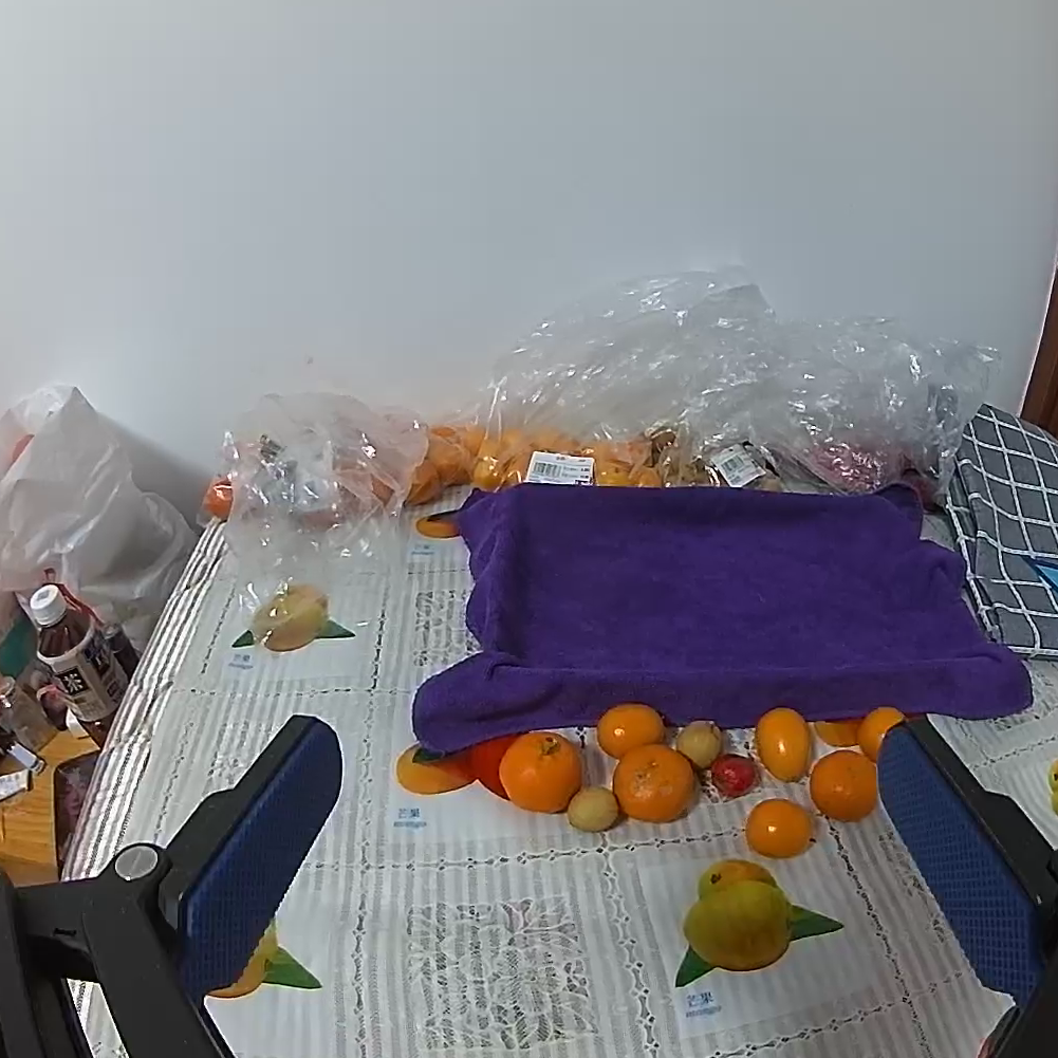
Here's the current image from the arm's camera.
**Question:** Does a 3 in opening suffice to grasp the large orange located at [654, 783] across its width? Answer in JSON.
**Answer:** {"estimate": true}

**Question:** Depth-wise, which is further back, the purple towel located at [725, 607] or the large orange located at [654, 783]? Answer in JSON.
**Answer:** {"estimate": "purple towel"}

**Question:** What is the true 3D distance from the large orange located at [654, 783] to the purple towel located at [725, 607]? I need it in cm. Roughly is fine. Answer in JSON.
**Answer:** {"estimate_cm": 18}

